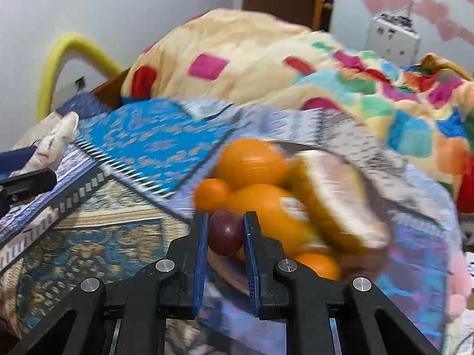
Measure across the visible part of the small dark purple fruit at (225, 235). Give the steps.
Physical span ≈ 2.4 cm
Endpoints: (225, 209), (225, 257)
Span in pixels = 257 - 209 = 48 px
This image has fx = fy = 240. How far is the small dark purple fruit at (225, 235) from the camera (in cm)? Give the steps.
Depth = focal length * physical span / span in pixels = 240 * 2.4 / 48 = 12.0 cm
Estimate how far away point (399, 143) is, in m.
0.414
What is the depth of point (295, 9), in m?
2.102
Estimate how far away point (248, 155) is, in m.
0.204
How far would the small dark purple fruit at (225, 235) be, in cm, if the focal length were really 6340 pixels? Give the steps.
Depth = focal length * physical span / span in pixels = 6340 * 2.4 / 48 = 317.0 cm
